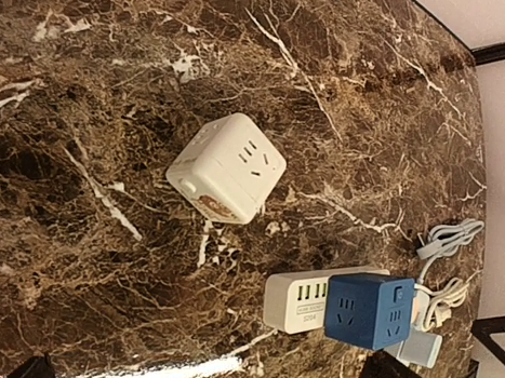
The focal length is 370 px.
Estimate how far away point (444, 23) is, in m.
0.584
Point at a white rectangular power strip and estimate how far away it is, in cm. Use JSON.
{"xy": [294, 294], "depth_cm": 29.9}
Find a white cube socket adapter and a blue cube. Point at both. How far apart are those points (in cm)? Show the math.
White cube socket adapter: pixel (229, 167), depth ≈ 24.0 cm
Blue cube: pixel (369, 305), depth ≈ 27.4 cm
Offset in the image plane ≈ 16.2 cm
Depth offset = 27.4 - 24.0 = 3.4 cm
Distance = sqrt(offset in the image plane^2 + depth offset^2) = sqrt(16.2^2 + 3.4^2) = 16.6 cm
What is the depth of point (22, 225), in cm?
22.6
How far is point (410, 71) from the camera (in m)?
0.472
